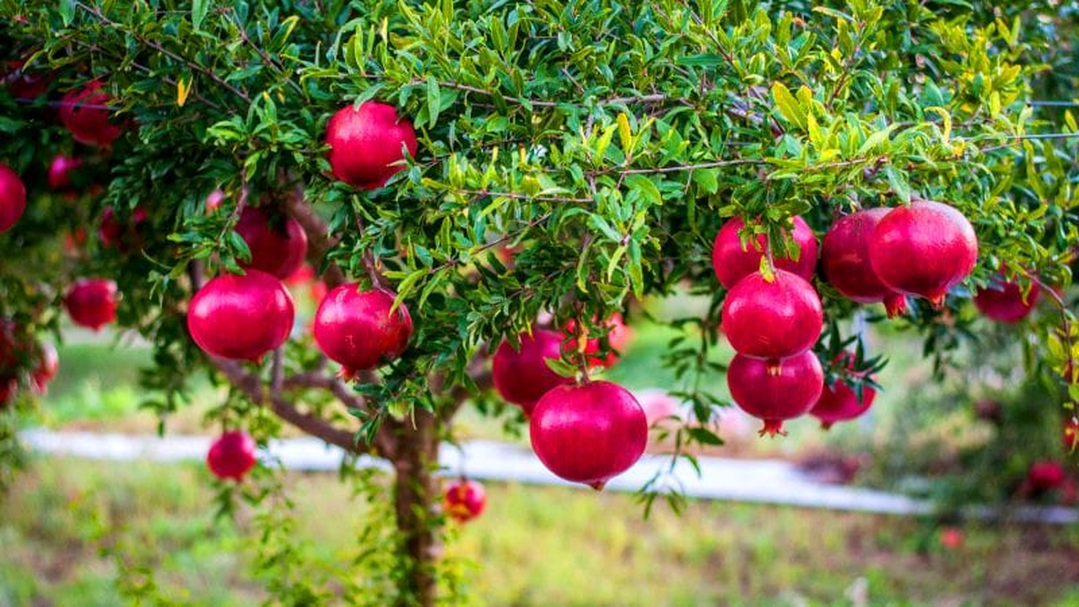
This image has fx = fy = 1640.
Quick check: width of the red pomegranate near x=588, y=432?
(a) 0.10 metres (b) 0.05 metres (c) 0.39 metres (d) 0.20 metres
a
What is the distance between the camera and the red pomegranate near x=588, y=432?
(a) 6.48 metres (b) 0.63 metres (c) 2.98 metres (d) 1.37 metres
d
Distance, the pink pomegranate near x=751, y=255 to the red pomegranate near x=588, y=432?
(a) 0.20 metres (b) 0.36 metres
a
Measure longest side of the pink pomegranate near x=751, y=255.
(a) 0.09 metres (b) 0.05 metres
a
